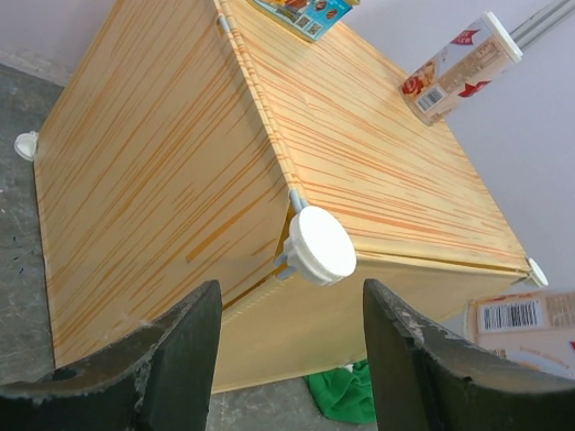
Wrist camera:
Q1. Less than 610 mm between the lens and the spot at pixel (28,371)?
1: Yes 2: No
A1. 1: Yes

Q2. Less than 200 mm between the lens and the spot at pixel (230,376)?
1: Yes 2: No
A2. 2: No

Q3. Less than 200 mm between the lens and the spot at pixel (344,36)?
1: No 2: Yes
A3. 1: No

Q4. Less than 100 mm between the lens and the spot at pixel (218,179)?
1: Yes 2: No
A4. 2: No

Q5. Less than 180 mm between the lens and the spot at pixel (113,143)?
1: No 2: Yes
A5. 1: No

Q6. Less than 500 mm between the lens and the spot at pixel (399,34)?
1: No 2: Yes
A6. 1: No

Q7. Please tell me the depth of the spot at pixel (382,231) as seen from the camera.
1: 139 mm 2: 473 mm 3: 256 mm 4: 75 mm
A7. 3: 256 mm

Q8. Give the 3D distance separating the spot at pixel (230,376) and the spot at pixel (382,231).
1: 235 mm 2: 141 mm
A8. 1: 235 mm

